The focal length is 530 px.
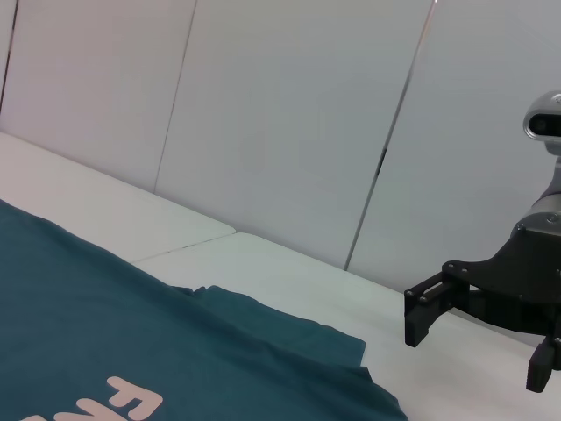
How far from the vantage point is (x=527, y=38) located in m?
0.721

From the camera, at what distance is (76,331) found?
0.459 m

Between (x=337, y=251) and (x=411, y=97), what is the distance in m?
0.262

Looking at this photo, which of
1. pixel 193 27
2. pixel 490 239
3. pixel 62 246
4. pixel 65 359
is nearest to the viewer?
pixel 65 359

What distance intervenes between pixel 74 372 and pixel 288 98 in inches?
22.77

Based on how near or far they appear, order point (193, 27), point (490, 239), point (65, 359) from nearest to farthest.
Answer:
point (65, 359), point (490, 239), point (193, 27)

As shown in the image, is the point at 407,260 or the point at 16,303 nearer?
the point at 16,303

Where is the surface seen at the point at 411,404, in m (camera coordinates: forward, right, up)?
(0.499, 0.126, -0.176)

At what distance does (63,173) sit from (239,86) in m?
0.346

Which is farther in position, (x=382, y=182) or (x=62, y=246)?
(x=382, y=182)

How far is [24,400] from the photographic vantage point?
35.9 cm

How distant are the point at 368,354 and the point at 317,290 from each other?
16.2 centimetres

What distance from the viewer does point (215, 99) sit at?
916mm

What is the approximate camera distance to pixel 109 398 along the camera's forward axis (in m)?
0.386

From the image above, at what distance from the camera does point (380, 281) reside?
0.835 metres

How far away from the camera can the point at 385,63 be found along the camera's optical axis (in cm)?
79.7

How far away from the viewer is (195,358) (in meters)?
0.468

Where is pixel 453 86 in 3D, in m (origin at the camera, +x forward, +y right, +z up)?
(0.764, 0.253, 0.182)

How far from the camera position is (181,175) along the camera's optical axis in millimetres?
960

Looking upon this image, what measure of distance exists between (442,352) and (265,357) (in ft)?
0.826

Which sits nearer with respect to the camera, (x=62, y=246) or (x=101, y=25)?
(x=62, y=246)

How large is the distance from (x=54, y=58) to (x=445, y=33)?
0.714 meters

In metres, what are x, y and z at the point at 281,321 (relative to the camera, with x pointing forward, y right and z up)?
(0.590, 0.007, -0.119)
